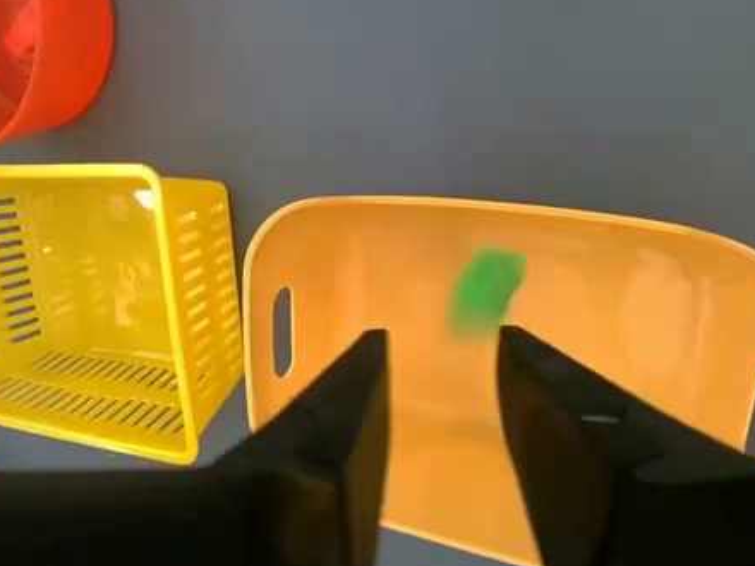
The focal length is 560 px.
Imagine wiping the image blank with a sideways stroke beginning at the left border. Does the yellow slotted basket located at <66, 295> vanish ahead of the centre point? Yes
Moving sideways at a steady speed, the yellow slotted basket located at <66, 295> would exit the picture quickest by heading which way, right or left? Left
